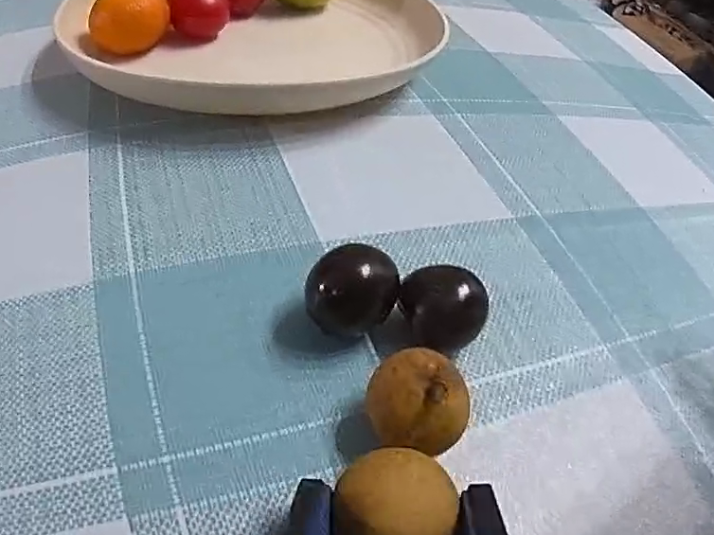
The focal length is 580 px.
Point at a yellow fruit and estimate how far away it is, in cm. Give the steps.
Pixel: (419, 393)
Endpoints: (368, 388), (469, 411)
Size in pixels = sqrt((469 - 368)^2 + (411 - 388)^2) = 104 px
True size ≈ 2.6 cm
Distance = focal length * true size / size in pixels = 580 * 2.6 / 104 = 14.5 cm
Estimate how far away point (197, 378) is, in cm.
16.8
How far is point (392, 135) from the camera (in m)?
0.267
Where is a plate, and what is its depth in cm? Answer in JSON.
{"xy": [281, 60], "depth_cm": 28.8}
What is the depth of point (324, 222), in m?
0.220
